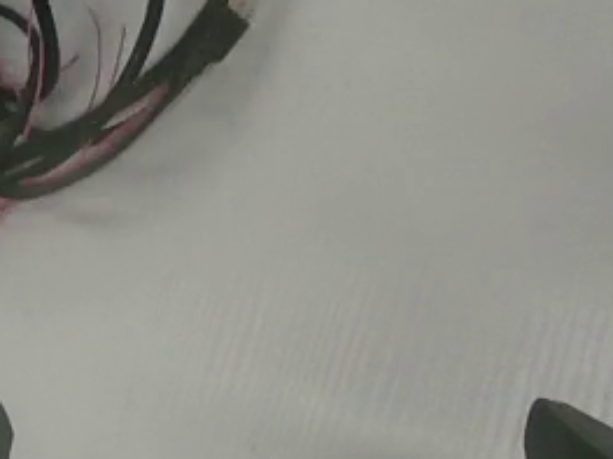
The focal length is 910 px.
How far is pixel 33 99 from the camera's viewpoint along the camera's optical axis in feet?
1.211

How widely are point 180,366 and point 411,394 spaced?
86mm

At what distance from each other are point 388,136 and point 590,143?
0.066m

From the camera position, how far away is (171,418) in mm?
320

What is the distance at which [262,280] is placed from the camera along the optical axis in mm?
319

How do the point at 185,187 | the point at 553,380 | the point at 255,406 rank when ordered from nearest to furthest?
the point at 553,380, the point at 255,406, the point at 185,187

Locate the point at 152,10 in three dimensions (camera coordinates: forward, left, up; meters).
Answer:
(0.350, 0.058, 0.082)

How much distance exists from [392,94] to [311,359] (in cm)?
9.5

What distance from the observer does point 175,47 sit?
341mm

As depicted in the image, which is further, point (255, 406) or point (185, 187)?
point (185, 187)

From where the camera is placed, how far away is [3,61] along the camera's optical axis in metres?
0.389

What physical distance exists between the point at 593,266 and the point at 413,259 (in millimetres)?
56

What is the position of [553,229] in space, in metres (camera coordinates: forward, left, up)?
(0.286, -0.076, -0.001)

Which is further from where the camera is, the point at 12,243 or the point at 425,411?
the point at 12,243

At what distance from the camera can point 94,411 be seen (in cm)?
33.3

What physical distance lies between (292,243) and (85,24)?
13.6 cm

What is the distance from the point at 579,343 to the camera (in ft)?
0.901

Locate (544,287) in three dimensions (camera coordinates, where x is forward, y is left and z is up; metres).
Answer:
(0.282, -0.073, -0.018)

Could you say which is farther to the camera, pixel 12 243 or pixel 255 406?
pixel 12 243

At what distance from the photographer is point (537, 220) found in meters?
0.289

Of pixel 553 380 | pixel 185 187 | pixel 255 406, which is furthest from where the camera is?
pixel 185 187

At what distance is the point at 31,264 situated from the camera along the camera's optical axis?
14.12 inches

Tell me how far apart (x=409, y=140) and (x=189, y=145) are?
84mm
